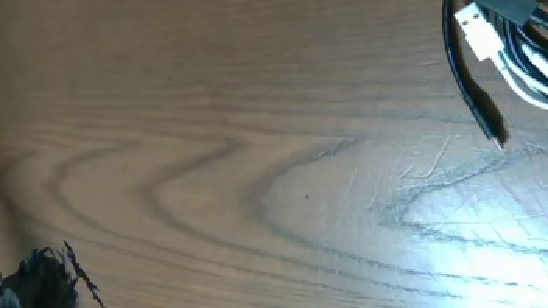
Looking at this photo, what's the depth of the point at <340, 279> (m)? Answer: 0.314m
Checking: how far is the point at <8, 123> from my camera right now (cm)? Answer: 46.0cm
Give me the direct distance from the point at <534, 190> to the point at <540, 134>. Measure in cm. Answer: 2.8cm
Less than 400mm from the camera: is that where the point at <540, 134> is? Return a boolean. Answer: true
